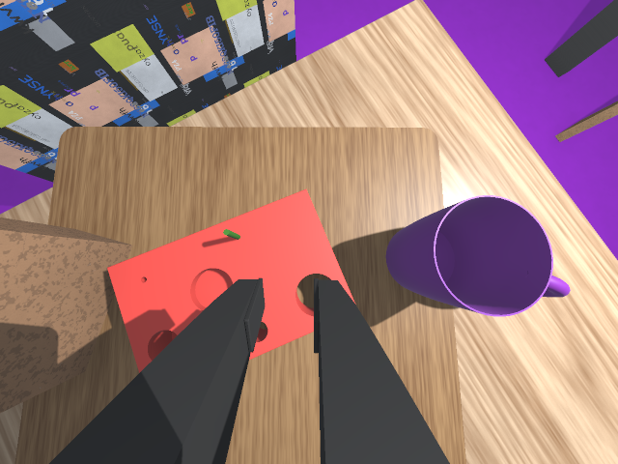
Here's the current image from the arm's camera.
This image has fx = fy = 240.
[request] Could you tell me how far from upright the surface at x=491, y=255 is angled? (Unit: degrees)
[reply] 2
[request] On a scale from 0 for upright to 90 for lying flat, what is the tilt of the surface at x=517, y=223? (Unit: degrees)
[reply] 0
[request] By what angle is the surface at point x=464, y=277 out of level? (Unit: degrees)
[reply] 86
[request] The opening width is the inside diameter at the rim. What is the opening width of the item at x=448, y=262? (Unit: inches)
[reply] 3
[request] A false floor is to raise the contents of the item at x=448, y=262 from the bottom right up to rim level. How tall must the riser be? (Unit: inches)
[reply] 3
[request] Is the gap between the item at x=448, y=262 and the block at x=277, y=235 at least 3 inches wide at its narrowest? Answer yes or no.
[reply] No
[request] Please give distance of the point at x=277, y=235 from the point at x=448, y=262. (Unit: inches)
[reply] 7
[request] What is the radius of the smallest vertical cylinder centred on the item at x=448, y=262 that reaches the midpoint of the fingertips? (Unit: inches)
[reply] 5
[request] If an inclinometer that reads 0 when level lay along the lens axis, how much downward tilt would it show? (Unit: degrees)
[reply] 82
